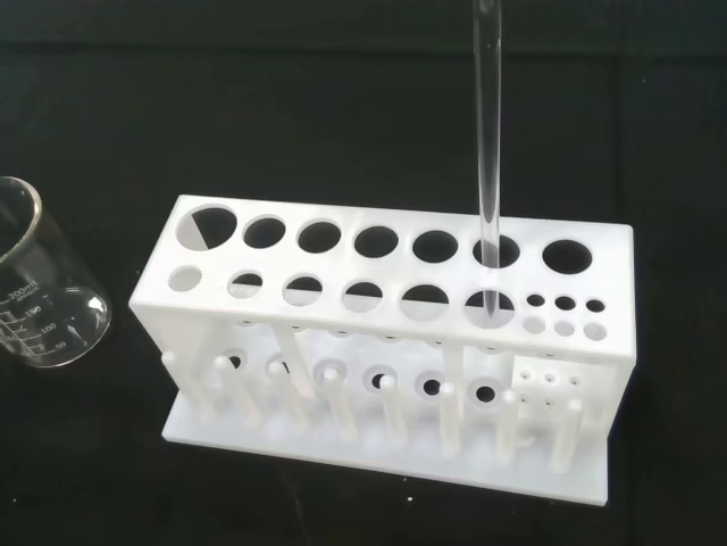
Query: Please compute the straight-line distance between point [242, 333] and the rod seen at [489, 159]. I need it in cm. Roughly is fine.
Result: about 21 cm
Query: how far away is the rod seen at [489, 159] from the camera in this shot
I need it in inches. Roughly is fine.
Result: about 10 in
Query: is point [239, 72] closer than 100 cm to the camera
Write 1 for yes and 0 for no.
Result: 1
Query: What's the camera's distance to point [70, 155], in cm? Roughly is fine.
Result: about 53 cm
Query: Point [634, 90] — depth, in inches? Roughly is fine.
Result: about 20 in
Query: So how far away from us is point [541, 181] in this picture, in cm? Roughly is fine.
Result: about 46 cm
